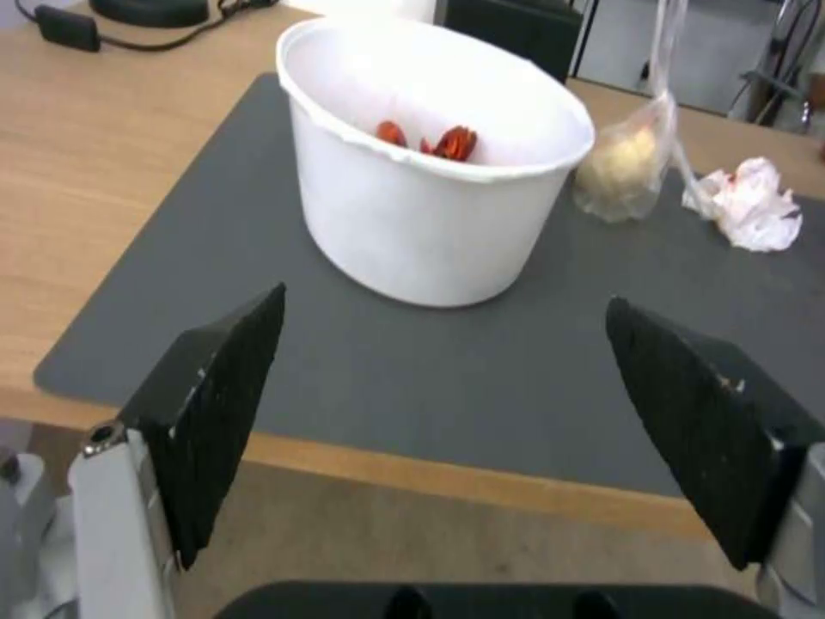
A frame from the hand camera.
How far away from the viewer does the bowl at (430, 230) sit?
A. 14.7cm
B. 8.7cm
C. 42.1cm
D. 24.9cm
D.
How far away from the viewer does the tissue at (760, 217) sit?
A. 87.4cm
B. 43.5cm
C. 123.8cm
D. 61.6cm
B.
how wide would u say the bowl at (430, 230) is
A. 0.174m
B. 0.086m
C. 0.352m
A.
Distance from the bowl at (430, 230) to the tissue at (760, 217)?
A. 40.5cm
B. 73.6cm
A.
